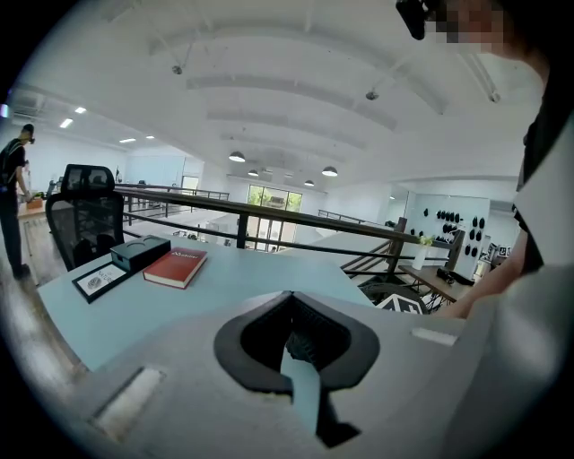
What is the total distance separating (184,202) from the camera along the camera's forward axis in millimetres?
821

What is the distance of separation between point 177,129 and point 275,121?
9.156 feet

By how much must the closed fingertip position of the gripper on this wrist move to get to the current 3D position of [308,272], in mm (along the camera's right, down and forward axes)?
(95, 190, 574)

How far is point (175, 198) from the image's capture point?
802 millimetres

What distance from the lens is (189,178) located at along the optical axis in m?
4.380

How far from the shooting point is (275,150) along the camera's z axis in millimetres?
4849

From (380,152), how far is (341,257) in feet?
12.434

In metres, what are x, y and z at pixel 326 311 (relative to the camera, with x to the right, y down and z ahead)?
(0.022, 0.050, 0.070)

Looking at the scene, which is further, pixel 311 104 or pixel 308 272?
pixel 311 104

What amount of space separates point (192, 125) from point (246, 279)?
15.618 feet

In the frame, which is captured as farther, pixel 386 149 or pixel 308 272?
pixel 386 149

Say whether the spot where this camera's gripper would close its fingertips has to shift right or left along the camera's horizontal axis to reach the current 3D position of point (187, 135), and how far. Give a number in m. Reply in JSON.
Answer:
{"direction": "left", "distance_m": 2.930}

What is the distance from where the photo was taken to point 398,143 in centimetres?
288.1

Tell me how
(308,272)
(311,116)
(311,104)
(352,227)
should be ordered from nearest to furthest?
(308,272)
(352,227)
(311,104)
(311,116)

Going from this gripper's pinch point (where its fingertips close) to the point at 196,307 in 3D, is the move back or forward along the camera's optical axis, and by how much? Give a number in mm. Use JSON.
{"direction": "forward", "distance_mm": 205}

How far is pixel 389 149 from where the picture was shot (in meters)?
3.262

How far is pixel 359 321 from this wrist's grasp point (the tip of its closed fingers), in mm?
61

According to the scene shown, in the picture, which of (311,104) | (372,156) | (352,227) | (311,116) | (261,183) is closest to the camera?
(352,227)

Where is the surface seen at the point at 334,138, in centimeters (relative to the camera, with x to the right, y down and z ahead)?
(145.6, -281.9, 375.3)

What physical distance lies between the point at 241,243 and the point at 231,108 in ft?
14.072

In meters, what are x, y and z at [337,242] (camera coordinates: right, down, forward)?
(0.954, 0.307, 2.524)

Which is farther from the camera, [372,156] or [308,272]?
[372,156]

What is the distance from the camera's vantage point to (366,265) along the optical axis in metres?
2.709

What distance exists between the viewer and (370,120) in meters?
2.593

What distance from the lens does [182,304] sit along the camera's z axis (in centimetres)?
30.2

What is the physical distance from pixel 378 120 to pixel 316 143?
217.6 cm

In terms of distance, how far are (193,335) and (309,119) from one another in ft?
14.566
